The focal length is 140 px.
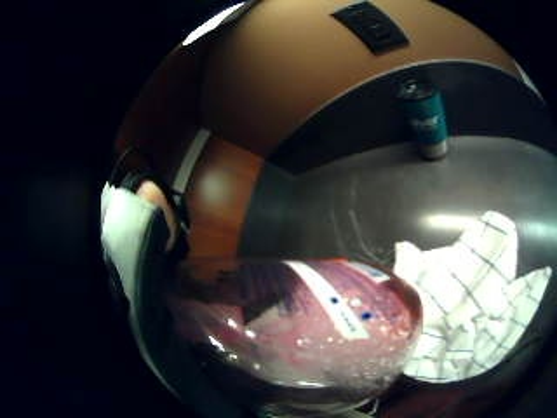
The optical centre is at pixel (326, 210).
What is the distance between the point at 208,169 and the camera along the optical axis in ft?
1.533

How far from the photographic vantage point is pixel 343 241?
396 millimetres

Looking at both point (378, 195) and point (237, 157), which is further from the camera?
point (237, 157)

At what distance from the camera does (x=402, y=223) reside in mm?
291

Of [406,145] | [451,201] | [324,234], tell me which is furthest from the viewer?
[324,234]

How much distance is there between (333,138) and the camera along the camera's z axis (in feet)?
1.354

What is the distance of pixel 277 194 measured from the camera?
2.124 ft

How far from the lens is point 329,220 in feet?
1.522

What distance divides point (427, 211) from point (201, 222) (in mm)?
771

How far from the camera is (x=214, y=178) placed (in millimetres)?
487

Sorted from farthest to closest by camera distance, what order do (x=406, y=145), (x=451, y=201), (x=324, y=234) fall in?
1. (x=324, y=234)
2. (x=406, y=145)
3. (x=451, y=201)

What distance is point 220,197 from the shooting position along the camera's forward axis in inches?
19.70

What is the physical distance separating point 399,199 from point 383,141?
18.0 cm

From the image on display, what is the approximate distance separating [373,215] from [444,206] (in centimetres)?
18.0

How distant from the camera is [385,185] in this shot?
36.0cm

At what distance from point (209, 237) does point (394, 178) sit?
714 mm

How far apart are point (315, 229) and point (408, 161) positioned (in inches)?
14.26

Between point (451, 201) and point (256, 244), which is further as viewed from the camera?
point (256, 244)

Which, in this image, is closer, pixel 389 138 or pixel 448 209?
pixel 448 209

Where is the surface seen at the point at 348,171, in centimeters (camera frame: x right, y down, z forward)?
(7.5, -13.2, 46.7)

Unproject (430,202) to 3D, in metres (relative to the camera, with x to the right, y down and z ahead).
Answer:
(0.224, -0.017, 0.254)

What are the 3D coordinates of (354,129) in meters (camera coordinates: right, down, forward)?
(0.078, -0.229, 0.357)

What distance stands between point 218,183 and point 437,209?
754mm
